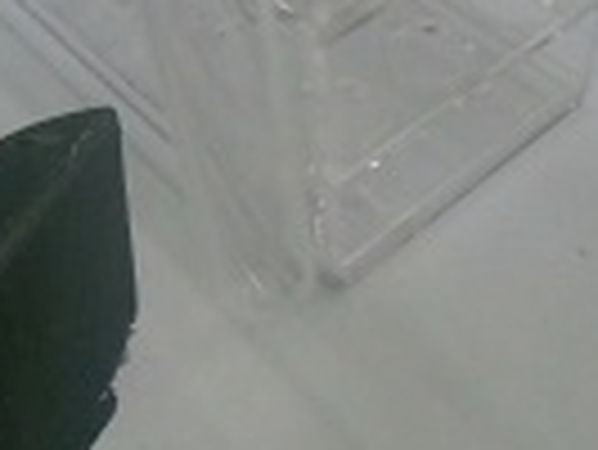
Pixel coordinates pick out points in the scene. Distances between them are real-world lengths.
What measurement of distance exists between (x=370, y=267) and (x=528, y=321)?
0.034 m

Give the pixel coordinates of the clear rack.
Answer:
(424, 20)

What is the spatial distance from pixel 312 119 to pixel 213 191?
0.050m

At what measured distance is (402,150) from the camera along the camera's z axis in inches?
8.59

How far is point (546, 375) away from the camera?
18.8 centimetres

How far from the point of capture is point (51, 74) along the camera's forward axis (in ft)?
0.813

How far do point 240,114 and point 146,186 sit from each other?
0.033 metres

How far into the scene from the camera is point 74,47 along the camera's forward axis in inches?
9.93

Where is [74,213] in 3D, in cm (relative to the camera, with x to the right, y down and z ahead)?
(-2.0, -0.1, 9.0)

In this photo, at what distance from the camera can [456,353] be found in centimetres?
19.3

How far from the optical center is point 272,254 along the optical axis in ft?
0.691

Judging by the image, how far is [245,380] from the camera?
0.634 feet

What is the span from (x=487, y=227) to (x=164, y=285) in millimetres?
70

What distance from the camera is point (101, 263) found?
9.6 centimetres

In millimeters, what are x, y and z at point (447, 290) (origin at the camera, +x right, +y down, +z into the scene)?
(31, 13, 202)
